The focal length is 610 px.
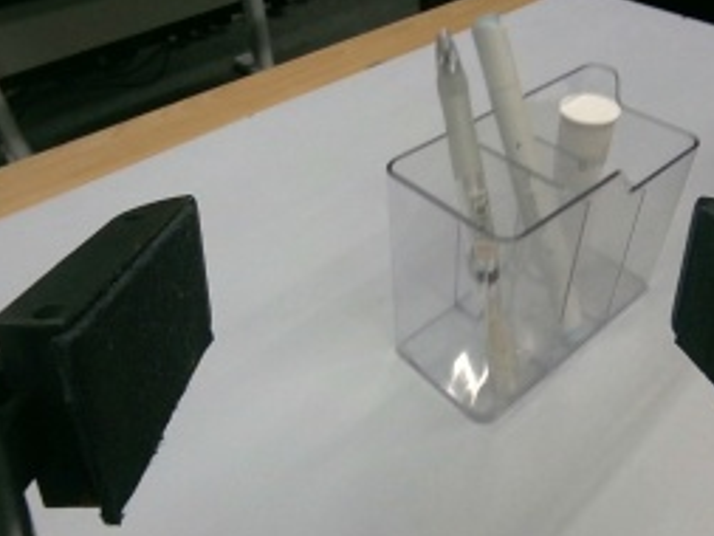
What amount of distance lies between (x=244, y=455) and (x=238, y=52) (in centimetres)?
215.2

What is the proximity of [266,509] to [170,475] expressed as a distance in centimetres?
4.4

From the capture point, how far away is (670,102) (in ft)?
1.45

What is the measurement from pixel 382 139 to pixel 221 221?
131 mm

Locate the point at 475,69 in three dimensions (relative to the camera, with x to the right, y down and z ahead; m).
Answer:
(0.100, -0.167, 0.507)

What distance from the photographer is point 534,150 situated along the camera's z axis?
0.25 m

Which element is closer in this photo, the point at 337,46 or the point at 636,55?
the point at 636,55

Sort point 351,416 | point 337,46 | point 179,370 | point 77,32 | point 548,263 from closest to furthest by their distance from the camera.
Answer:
point 179,370 → point 548,263 → point 351,416 → point 337,46 → point 77,32

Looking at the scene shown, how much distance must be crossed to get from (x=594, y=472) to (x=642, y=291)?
0.350 feet

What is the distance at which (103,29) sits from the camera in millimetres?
1652

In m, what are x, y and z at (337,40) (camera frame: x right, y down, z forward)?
(-0.069, -0.817, 2.202)

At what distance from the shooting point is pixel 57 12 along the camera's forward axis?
5.119 feet

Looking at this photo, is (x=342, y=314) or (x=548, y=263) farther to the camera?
(x=342, y=314)

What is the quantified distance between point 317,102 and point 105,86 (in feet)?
6.04

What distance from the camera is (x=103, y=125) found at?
185.8cm

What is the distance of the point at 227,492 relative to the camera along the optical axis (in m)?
0.24

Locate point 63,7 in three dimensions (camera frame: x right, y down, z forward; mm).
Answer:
(-731, -653, 1566)

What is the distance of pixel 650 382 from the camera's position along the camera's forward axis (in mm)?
264

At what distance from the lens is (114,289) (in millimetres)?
76

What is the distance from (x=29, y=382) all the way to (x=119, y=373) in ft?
0.03

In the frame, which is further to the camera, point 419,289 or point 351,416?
point 351,416

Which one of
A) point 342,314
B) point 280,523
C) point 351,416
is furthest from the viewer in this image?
point 342,314

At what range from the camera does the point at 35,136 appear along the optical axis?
1844 mm
